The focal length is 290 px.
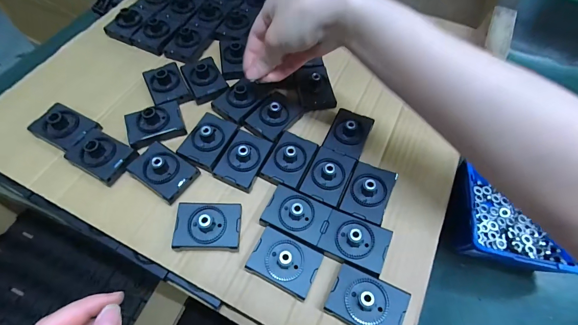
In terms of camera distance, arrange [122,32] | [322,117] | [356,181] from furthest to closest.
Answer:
[122,32] > [322,117] > [356,181]

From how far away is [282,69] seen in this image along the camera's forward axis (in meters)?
0.302

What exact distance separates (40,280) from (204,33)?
77.4 cm

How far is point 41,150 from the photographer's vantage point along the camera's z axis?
0.315 metres

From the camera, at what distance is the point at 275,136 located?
0.318 meters

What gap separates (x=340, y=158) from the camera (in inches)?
12.03

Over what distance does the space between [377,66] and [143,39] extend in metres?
0.320

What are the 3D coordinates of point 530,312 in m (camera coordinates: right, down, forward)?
(0.236, 0.147, 0.286)

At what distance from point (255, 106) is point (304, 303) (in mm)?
208

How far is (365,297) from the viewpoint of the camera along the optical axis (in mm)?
225

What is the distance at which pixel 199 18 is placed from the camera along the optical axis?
1.319 ft

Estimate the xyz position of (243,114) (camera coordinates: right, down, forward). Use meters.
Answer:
(-0.051, -0.053, 0.328)

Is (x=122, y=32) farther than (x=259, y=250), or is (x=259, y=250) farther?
(x=122, y=32)

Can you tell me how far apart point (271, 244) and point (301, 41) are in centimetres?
17.7

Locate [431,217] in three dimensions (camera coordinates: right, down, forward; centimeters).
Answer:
(13.4, 5.2, 27.6)

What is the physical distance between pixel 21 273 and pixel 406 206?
95.3cm

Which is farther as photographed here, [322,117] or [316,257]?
[322,117]

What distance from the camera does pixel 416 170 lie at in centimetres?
30.6

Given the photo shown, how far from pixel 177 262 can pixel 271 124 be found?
166 mm

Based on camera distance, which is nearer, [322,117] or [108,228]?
[108,228]

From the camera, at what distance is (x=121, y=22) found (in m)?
0.393

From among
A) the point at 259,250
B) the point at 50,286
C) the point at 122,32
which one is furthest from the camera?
the point at 50,286

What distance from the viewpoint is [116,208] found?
0.286 metres
